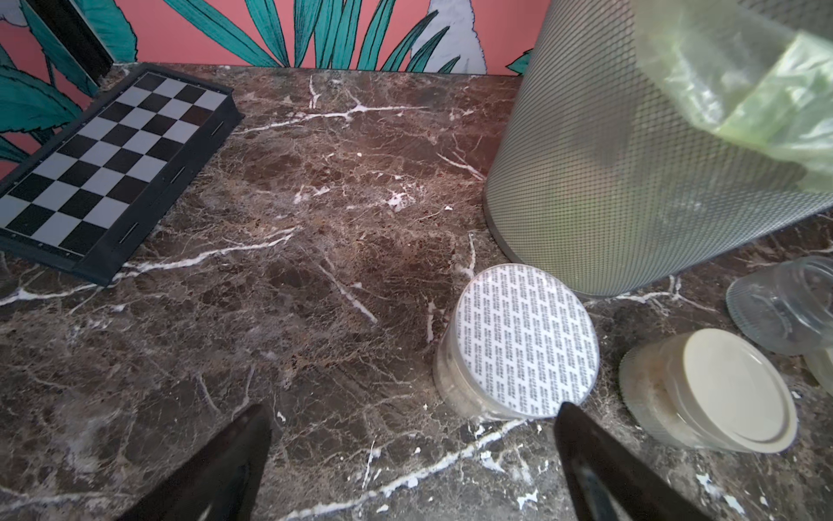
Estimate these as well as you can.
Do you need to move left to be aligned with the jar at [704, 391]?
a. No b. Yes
a
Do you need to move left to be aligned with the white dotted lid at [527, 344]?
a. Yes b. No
b
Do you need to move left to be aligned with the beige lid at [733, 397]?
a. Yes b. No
b
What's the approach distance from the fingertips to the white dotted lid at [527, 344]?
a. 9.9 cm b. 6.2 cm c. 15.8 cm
b
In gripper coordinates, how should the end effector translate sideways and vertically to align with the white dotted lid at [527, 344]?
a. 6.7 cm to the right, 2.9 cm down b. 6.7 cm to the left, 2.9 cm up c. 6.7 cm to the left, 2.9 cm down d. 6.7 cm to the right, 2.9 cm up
a
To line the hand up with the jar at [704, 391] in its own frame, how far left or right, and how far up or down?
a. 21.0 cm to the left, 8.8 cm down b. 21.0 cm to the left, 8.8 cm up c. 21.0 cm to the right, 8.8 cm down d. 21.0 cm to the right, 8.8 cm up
c
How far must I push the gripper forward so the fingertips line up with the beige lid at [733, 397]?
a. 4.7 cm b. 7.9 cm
b
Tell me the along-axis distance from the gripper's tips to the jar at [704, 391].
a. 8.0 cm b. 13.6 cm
a
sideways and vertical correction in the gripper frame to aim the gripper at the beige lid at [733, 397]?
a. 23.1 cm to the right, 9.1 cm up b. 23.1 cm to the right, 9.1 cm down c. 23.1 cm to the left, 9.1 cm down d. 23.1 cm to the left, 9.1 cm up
b
